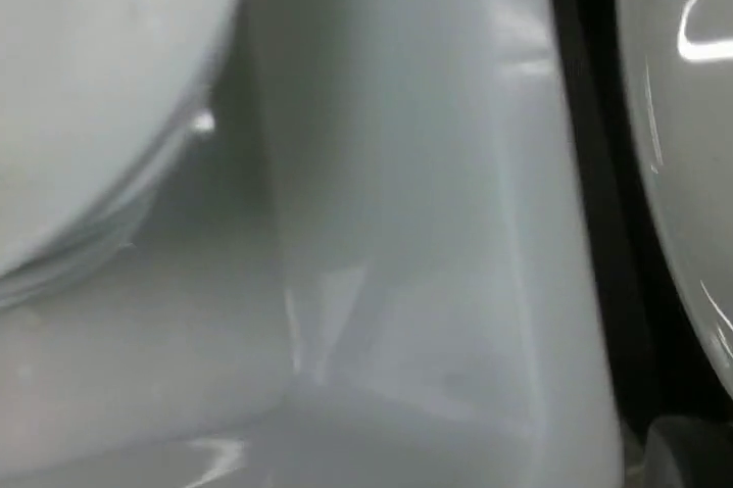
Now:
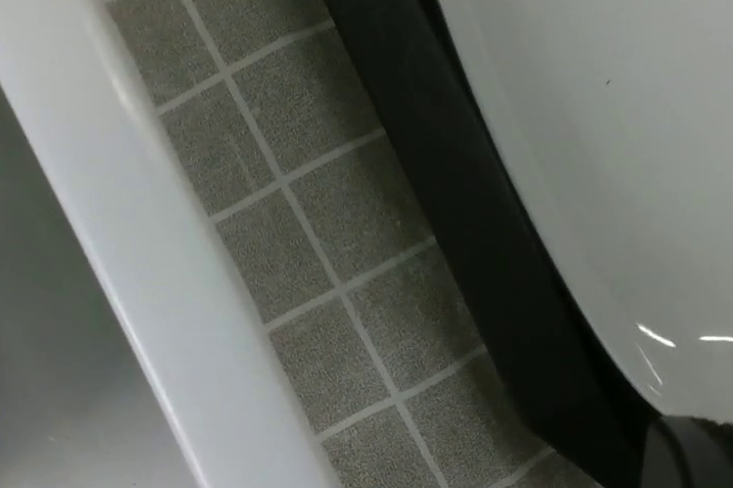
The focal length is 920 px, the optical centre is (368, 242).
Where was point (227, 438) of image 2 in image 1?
[525, 150]
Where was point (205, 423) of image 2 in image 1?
[514, 134]
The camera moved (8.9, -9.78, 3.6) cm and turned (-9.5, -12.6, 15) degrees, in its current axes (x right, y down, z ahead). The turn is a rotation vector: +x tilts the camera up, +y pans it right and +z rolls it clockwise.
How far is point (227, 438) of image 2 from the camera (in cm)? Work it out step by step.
In image 1: (525, 150)
Lens distortion: small
With the camera's turn undone = (525, 150) rotated by (9.5, 12.6, -15) degrees = (699, -88)
Shift in y = -88 - 438 = -526 px
Pixels from centre = -88 - 242 = -330 px
Depth = (focal length * move down - pixels from centre * move ahead) / shift = (920 * (-9.78) - (-330) * 3.6) / (-526) = (-8997.6 - (-1188)) / (-526) = -7809.6 / (-526) = 14.8 cm
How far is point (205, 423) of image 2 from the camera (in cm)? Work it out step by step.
In image 1: (514, 134)
Lens distortion: small
With the camera's turn undone = (514, 134) rotated by (9.5, 12.6, -15) degrees = (682, -102)
Shift in y = -102 - 423 = -525 px
Pixels from centre = -102 - 242 = -344 px
Depth = (focal length * move down - pixels from centre * move ahead) / shift = (920 * (-9.78) - (-344) * 3.6) / (-525) = (-8997.6 - (-1238.4)) / (-525) = -7759.2 / (-525) = 14.8 cm
